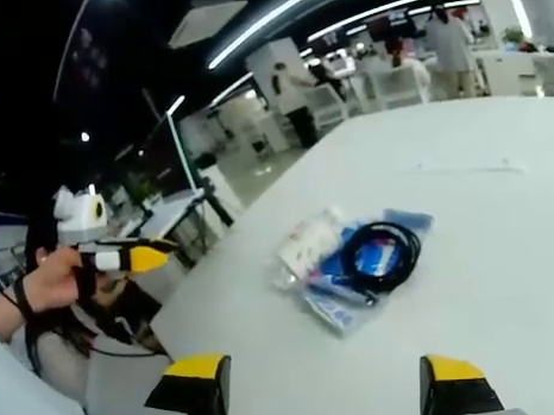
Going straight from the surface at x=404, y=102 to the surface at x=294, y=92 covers 4.8 feet.
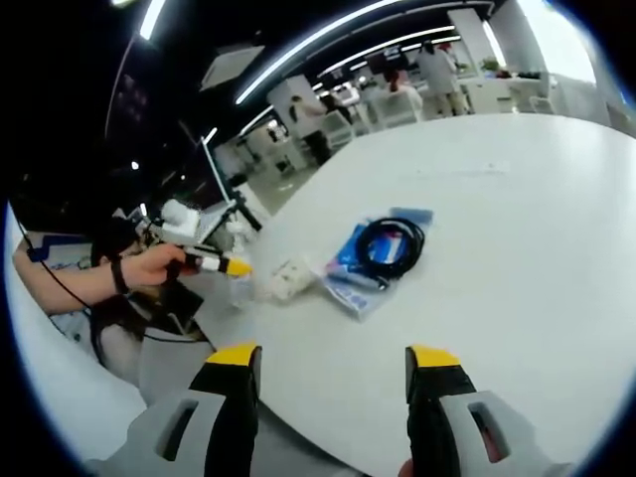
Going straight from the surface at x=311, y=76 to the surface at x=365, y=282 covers 14.7 feet.
